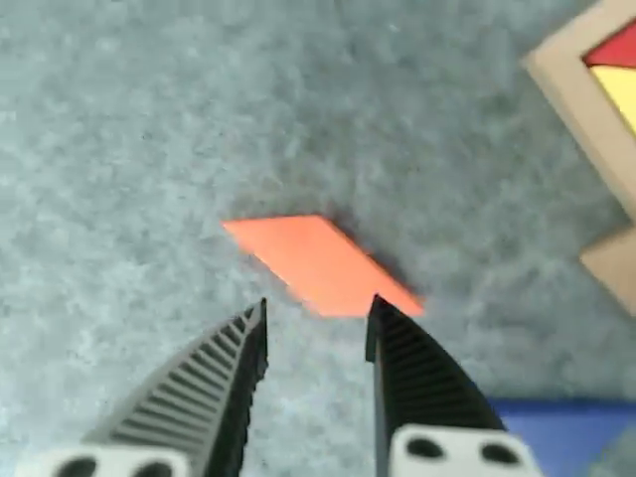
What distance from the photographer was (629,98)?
12.8 centimetres

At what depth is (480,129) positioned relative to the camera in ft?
0.473

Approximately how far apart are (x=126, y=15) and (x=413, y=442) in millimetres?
159

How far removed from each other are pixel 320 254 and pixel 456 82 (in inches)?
2.80

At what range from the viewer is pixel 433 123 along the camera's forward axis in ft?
0.479

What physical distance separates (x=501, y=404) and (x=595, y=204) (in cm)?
7.5

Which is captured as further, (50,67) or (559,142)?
(50,67)

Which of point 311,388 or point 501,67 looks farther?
point 311,388

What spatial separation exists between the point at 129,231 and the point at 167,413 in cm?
10.4

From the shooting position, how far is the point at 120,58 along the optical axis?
0.158 metres

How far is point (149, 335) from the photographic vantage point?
0.580 ft

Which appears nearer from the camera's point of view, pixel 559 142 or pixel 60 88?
pixel 559 142

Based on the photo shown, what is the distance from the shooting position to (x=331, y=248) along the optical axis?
156mm

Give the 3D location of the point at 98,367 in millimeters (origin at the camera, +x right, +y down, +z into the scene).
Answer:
(-89, 53, 183)

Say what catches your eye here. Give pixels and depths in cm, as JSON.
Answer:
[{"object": "orange parallelogram", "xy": [320, 262], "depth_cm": 15.8}, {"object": "dark blue triangle", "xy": [567, 428], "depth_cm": 15.1}]

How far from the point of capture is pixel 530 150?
0.470ft

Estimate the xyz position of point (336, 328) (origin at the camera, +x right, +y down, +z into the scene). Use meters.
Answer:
(0.007, 0.033, 0.165)

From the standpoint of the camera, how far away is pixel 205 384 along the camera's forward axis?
0.090 metres
